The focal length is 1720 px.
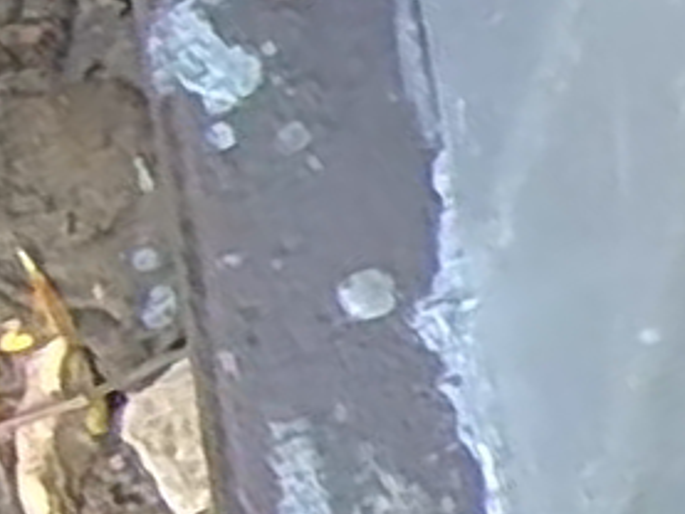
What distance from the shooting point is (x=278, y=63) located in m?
0.33

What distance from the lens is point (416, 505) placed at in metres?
0.31

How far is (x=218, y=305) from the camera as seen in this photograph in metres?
0.32

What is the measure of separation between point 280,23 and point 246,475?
0.09 meters

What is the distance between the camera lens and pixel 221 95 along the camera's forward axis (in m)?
0.33

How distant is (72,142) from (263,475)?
0.19 metres

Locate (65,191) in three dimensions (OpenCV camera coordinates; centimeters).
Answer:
(-7.8, -1.8, 48.2)

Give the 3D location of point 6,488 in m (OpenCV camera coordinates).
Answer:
(-0.095, 0.065, 0.485)

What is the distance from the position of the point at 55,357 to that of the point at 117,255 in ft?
0.12

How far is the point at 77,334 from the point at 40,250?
0.085 feet

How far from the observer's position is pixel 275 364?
317mm

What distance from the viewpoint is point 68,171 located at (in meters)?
0.48

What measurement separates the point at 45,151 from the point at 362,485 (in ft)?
0.67

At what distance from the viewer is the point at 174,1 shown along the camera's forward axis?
1.089ft

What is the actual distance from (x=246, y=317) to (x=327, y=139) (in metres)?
0.04

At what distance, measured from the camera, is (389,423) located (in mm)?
314

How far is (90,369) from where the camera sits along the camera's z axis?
1.604 ft

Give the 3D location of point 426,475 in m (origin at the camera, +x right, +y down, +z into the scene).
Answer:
(0.015, 0.039, 0.312)
